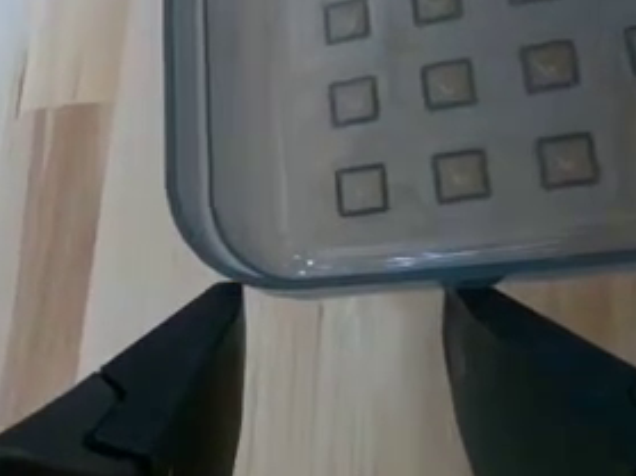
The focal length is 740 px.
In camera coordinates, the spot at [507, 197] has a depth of 123 millimeters.
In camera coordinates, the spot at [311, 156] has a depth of 133 millimeters.
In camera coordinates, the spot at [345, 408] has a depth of 150 millimeters.
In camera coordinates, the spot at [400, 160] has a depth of 129 millimeters.
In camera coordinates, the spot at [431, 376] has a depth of 143 millimeters.
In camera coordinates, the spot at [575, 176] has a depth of 121 millimeters.
